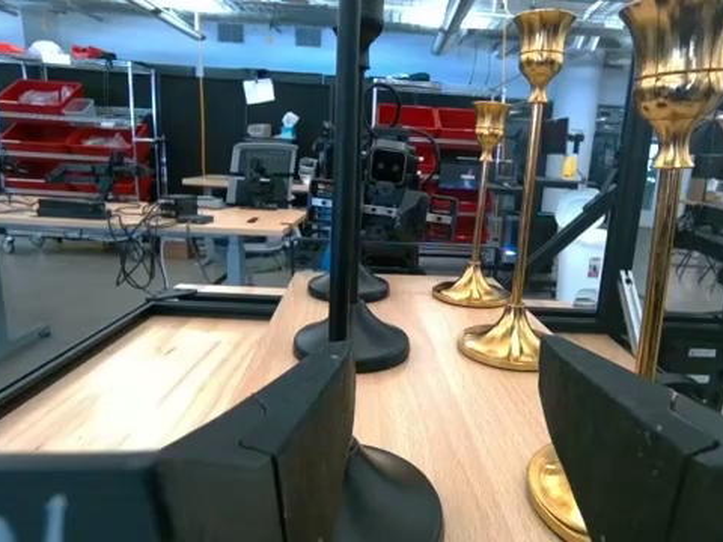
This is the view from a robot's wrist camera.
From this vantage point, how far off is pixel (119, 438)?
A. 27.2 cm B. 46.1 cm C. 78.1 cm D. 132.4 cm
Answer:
B
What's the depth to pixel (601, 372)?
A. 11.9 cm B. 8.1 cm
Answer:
B
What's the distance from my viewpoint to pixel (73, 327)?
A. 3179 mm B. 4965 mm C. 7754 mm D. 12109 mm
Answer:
A
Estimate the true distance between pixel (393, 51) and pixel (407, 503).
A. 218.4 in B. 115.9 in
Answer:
A
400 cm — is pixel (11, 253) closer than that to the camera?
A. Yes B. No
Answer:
B
